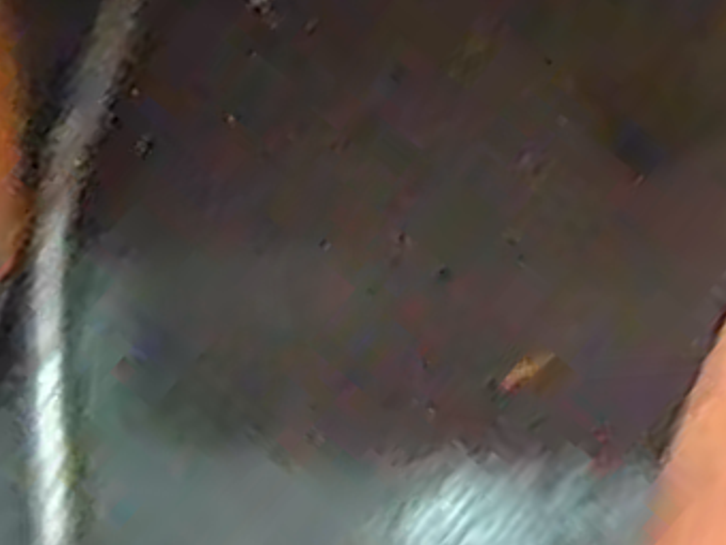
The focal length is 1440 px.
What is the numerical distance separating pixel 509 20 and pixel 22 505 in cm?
37.6

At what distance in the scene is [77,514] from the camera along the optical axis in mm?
703

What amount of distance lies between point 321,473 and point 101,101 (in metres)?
0.23

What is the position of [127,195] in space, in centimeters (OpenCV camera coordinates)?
(-12.7, -4.1, 76.8)

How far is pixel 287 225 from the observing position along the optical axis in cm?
79.5

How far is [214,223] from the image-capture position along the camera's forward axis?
2.569 feet

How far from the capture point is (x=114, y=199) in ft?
2.51

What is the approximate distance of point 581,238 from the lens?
0.82 metres

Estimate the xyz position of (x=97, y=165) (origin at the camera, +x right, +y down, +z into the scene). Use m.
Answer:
(-0.143, -0.057, 0.765)

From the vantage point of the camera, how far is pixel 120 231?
2.500ft

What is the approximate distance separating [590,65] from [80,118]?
0.29 metres

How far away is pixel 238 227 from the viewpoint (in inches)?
30.94

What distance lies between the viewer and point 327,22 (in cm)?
80.8

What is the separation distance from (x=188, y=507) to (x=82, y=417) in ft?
0.23

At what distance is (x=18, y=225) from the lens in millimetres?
741

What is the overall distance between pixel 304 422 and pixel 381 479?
0.164 ft

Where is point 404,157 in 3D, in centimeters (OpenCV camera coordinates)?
(2.3, -6.5, 81.2)

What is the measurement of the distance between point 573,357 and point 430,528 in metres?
0.14
